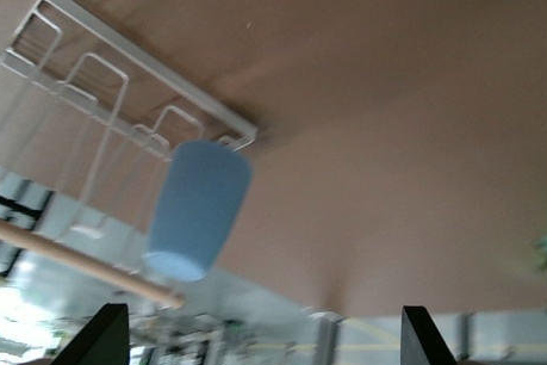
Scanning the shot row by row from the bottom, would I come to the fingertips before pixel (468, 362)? no
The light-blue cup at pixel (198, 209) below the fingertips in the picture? no
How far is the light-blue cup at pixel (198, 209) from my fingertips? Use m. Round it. 0.23
